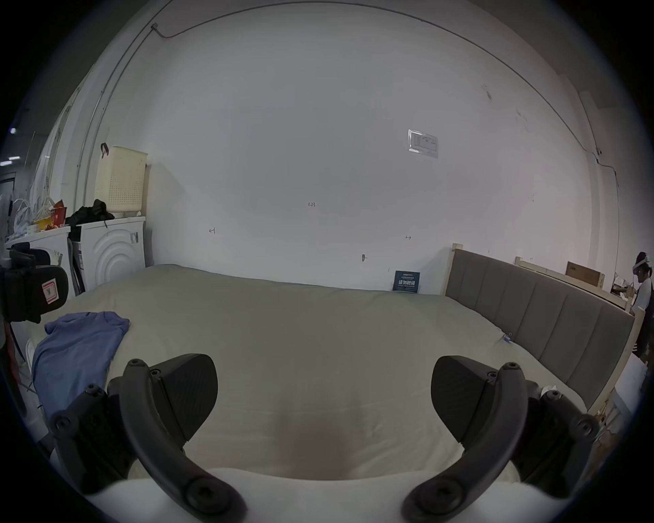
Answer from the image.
From the lens, the spot at pixel (393, 369) is about 45.6cm away.
Measured in 3D, the distance from the spot at pixel (393, 369) to the spot at pixel (236, 343) is 44.9cm.
The spot at pixel (468, 286) is at a depth of 87.3cm.
From the lens, the spot at pixel (236, 343) is about 49.6cm away.
From the camera's viewpoint, the farther of the spot at pixel (377, 221) and the spot at pixel (369, 307) is the spot at pixel (377, 221).
Seen from the camera, the spot at pixel (383, 166) lies at a depth of 104.0cm.
